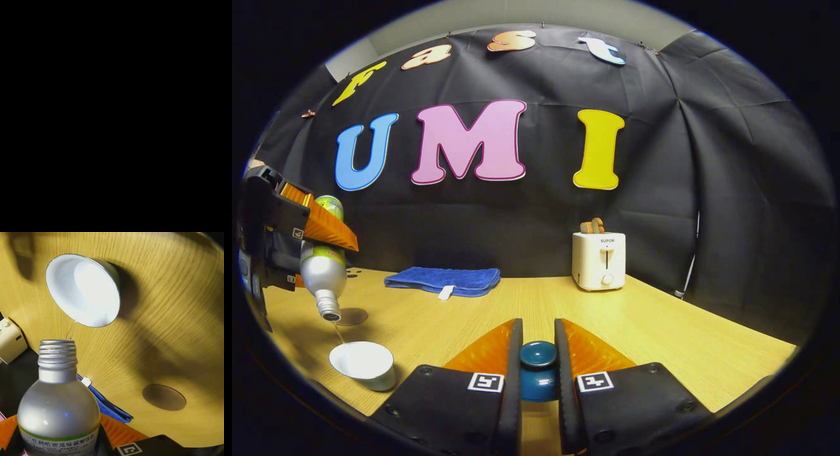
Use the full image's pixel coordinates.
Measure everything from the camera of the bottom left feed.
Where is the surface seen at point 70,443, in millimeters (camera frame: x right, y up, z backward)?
(-19, -73, -66)

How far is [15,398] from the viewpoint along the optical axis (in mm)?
375

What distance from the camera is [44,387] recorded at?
0.077 m

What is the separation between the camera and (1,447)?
43 millimetres

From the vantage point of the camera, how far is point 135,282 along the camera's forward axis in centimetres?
14.0

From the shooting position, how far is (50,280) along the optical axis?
0.136 meters

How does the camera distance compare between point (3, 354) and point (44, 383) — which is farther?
point (3, 354)

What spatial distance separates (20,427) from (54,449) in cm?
3.4

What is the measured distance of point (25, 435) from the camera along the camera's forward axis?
6.3 cm

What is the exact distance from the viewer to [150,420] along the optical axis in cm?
37.3

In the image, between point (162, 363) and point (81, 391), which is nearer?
point (81, 391)

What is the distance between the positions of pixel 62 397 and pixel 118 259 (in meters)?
0.156

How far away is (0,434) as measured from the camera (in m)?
0.057

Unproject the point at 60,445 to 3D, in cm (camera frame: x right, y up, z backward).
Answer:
(-2.5, -7.4, -6.3)

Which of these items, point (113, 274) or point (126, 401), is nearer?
point (113, 274)

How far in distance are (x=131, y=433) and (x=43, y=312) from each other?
0.311 m

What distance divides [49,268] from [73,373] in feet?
0.416
